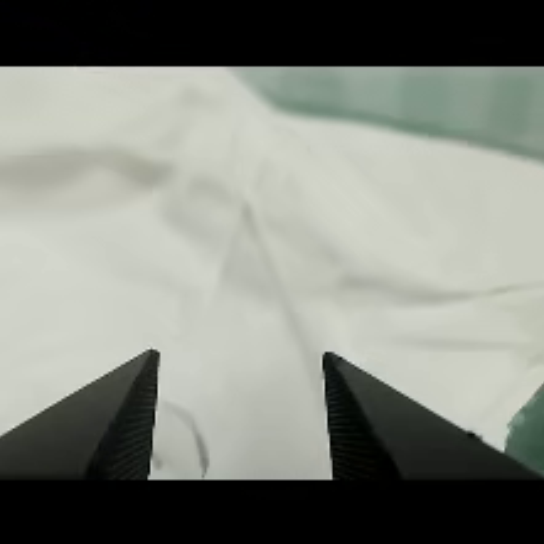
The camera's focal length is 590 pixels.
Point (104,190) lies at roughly 0.27 metres from the camera.
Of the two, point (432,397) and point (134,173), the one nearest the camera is point (134,173).
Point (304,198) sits 0.33 metres from the camera.
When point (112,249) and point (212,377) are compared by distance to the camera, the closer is point (112,249).
